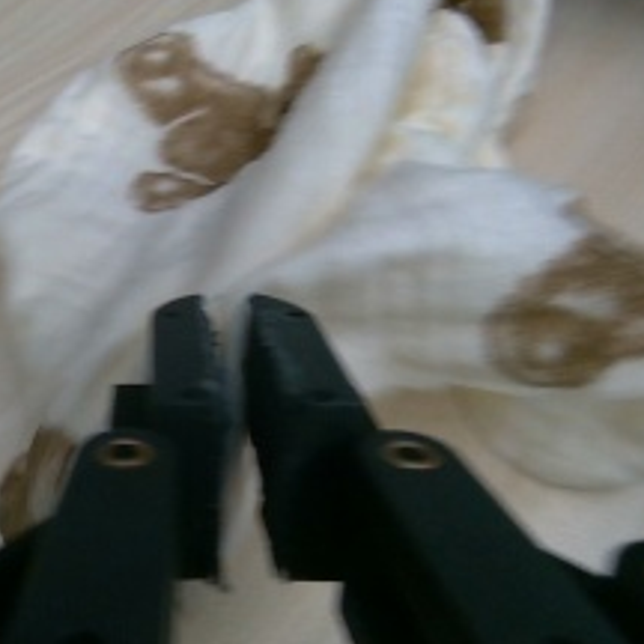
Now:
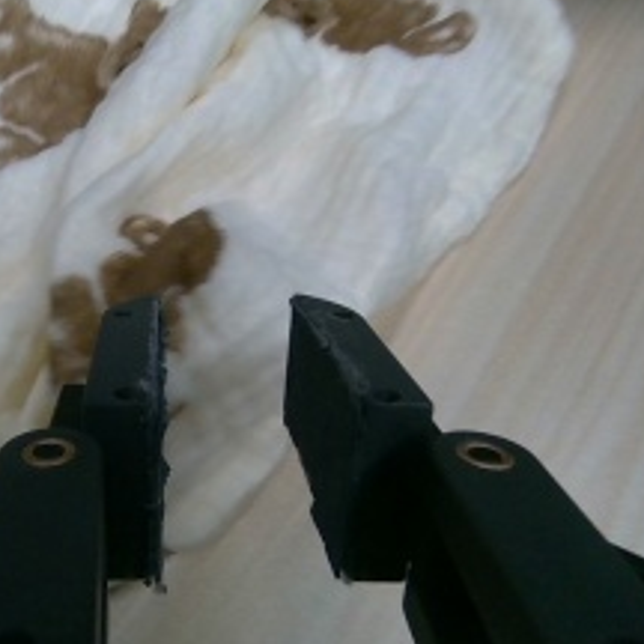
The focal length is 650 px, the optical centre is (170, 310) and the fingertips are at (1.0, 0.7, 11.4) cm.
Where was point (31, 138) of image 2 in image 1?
[198, 182]
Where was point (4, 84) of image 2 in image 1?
[166, 128]
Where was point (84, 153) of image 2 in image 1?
[267, 203]
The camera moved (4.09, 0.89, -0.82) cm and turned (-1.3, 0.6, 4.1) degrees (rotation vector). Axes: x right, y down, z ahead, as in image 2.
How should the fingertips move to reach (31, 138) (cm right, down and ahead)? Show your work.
Same point in image 1: (198, 182)
Lens distortion: small
Without the rotation = (198, 182) rotated by (1.3, -0.6, -4.1) degrees = (182, 165)
Parallax in x = 182 - 31 = 151 px
Pixels from centre = 182 - 170 = 12 px
Depth = (focal length * move right - pixels from centre * move ahead) / parallax = (650 * 4.09 - 12 * (-0.82)) / 151 = (2658.5 - (-9.84)) / 151 = 2668.34 / 151 = 17.7 cm
Right of the camera = (x - centre x) * depth / focal length = (31 - 170) * 17.7 / 650 = -3.8 cm
Down from the camera = (y - centre y) * depth / focal length = (138 - 310) * 17.7 / 650 = -4.7 cm
Offset = (right, down, depth) - fingertips = (-3.8, -4.7, 17.7) - (1.0, 0.7, 11.4) = (-4.8, -5.4, 6.3) cm
Would closing now pinch that exact spot? no
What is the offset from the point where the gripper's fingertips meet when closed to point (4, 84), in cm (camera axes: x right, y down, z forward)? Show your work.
Same point in image 1: (166, 128)
Lens distortion: small
Without the rotation = (166, 128) rotated by (1.3, -0.6, -4.1) degrees = (146, 113)
Parallax in x = 146 - 4 = 142 px
Pixels from centre = 146 - 170 = -24 px
Depth = (focal length * move right - pixels from centre * move ahead) / parallax = (650 * 4.09 - (-24) * (-0.82)) / 142 = (2658.5 - 19.68) / 142 = 2638.82 / 142 = 18.6 cm
Right of the camera = (x - centre x) * depth / focal length = (4 - 170) * 18.6 / 650 = -4.8 cm
Down from the camera = (y - centre y) * depth / focal length = (84 - 310) * 18.6 / 650 = -6.5 cm
Offset = (right, down, depth) - fingertips = (-4.8, -6.5, 18.6) - (1.0, 0.7, 11.4) = (-5.8, -7.2, 7.2) cm
Would closing now pinch that exact spot? no
